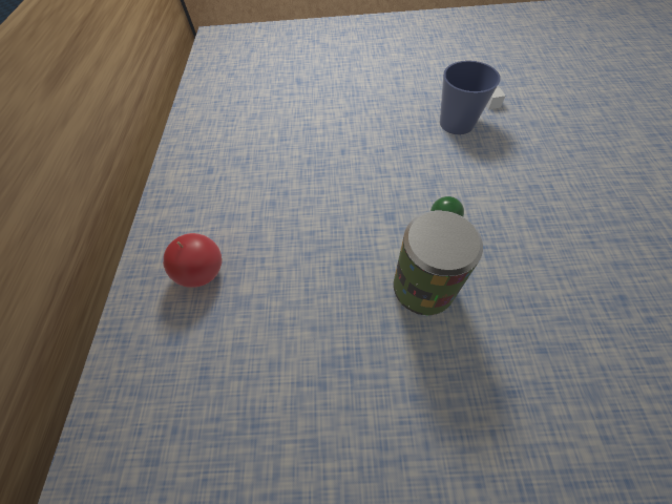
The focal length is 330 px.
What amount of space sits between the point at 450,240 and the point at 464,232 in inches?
0.67

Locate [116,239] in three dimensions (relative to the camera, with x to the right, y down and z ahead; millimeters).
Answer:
(-322, -18, 485)

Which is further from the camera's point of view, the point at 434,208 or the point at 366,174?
the point at 366,174

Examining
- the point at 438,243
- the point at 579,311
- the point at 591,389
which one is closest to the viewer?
the point at 438,243

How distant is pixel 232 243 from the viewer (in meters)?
0.456

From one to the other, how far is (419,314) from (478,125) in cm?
35.8

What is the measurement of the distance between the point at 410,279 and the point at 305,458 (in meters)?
0.202

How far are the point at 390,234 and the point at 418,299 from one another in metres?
0.122

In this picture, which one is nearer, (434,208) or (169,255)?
(169,255)

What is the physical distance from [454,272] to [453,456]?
178mm

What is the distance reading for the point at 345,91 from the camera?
2.030 feet

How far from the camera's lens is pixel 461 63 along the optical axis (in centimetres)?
50.9

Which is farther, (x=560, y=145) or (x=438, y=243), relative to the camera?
(x=560, y=145)

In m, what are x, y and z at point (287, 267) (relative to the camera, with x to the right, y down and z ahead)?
(-0.064, 0.020, 0.432)

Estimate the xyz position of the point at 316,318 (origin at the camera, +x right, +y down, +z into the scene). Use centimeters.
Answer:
(-2.3, 7.9, 39.4)

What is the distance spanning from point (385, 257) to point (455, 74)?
1.057ft

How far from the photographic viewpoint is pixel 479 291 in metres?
0.402

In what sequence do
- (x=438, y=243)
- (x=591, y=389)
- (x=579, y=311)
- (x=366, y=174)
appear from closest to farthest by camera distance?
(x=438, y=243)
(x=591, y=389)
(x=579, y=311)
(x=366, y=174)

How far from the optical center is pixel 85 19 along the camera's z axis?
1.481 ft

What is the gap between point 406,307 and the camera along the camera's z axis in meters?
0.387

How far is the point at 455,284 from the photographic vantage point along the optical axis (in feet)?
1.037

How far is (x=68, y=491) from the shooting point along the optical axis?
317mm

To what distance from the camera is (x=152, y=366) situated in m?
0.374
